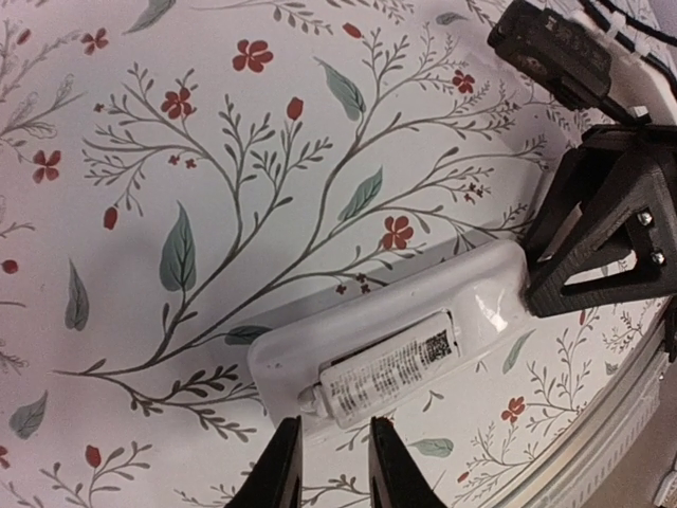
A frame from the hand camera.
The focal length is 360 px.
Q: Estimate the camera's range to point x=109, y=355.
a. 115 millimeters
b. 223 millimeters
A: a
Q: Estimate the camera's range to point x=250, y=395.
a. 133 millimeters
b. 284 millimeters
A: a
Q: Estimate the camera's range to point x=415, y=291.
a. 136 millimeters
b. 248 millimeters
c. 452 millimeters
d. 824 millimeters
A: a
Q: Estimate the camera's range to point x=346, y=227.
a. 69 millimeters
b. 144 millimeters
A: b
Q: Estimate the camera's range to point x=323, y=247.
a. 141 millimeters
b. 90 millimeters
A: a
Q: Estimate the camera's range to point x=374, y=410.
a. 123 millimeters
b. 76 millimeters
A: a
